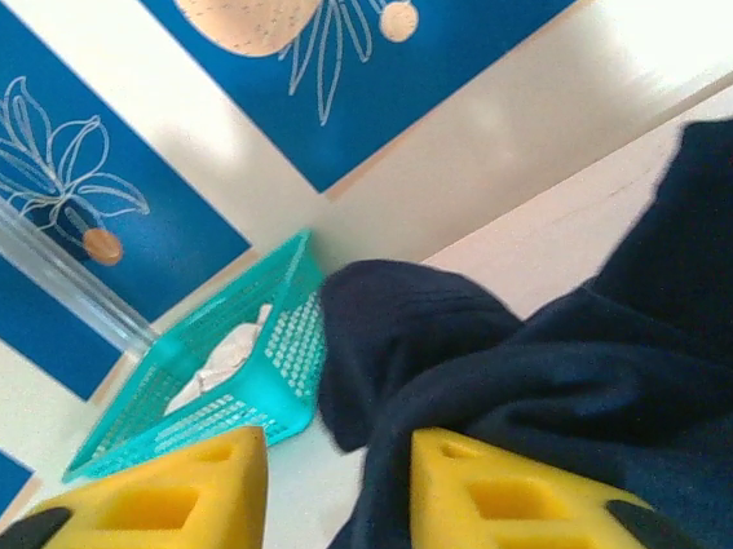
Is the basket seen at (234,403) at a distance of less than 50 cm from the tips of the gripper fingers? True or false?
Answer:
True.
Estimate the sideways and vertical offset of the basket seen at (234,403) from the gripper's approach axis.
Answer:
The sideways and vertical offset from the gripper's axis to the basket seen at (234,403) is 8.4 cm left and 23.9 cm down.
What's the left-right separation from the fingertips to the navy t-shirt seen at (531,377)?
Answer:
Centering the tool tip on the navy t-shirt seen at (531,377) calls for a sideways translation of 3.6 cm right.
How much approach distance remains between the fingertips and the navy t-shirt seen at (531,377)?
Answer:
Moving straight along its axis, the tool tip reaches the level of the navy t-shirt seen at (531,377) after 0.5 cm.
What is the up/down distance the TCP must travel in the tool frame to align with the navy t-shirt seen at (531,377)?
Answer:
Seen from the wrist camera, the navy t-shirt seen at (531,377) sits off the gripper axis vertically, at 1.2 cm up.
